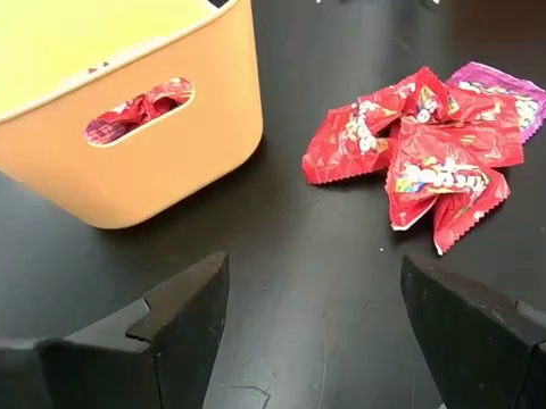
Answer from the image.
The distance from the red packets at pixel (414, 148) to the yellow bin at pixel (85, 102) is 180mm.
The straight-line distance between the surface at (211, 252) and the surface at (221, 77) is 111mm.
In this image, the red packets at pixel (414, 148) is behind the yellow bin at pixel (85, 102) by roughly 47mm.
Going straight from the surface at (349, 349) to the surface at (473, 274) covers 81mm.
